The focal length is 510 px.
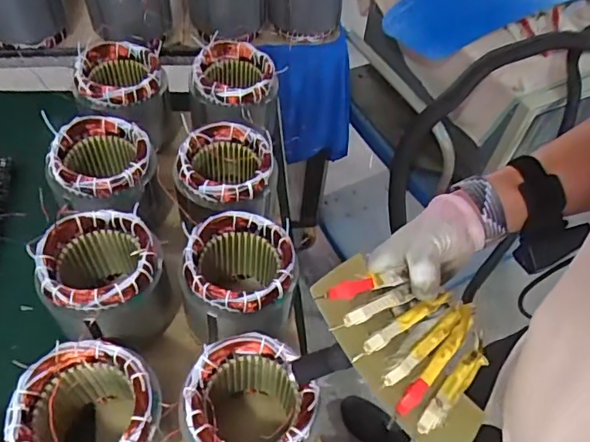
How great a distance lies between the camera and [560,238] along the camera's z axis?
0.484 m

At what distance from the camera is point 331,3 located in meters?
1.070

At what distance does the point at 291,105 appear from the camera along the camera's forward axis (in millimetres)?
1149

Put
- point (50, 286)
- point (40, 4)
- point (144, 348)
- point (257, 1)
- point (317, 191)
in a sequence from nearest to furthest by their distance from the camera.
1. point (50, 286)
2. point (144, 348)
3. point (40, 4)
4. point (257, 1)
5. point (317, 191)

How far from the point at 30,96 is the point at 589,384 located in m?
1.125

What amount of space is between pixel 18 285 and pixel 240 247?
0.352 metres

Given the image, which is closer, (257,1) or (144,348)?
(144,348)

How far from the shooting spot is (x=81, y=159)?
81.7 cm

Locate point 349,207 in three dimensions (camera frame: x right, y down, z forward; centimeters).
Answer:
(18.7, -4.7, 176.1)

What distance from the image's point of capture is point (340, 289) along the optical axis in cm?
41.6

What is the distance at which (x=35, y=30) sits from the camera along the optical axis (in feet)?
3.347

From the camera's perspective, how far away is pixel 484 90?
99.3 centimetres

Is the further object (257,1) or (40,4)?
(257,1)

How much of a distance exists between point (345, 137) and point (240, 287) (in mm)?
654

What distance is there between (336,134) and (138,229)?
0.749 m

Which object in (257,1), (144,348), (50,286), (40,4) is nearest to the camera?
(50,286)

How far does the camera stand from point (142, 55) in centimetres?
91.6

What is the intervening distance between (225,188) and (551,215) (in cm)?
41.9

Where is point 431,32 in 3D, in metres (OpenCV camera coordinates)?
(0.322, -0.445, 1.205)

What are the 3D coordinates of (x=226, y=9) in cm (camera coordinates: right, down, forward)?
(-14.6, -45.4, 109.4)

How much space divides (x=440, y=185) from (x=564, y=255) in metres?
0.613

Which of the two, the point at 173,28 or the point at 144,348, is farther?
the point at 173,28

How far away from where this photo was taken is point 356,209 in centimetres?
178.0
